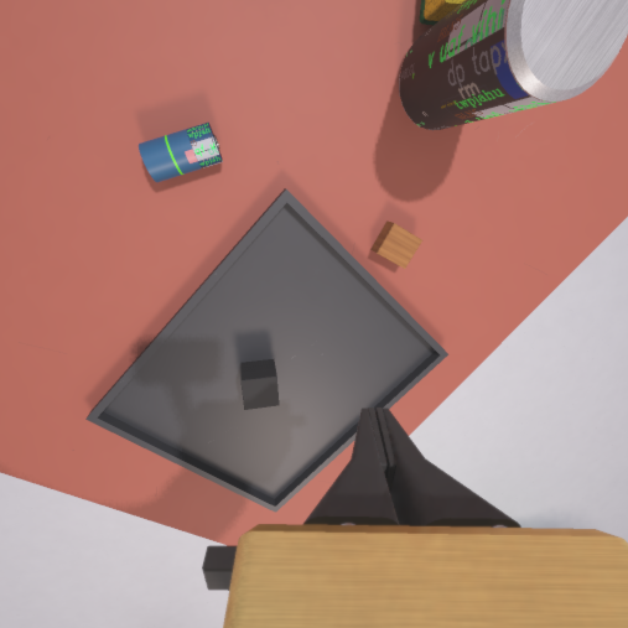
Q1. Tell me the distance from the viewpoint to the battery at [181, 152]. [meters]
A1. 0.226 m

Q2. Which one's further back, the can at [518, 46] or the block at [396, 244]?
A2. the block

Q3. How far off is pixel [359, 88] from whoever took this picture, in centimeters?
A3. 25.5 cm

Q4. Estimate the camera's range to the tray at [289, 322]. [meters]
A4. 0.313 m

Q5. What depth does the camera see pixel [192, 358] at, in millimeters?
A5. 307 mm

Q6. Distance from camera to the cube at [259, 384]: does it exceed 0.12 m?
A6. yes

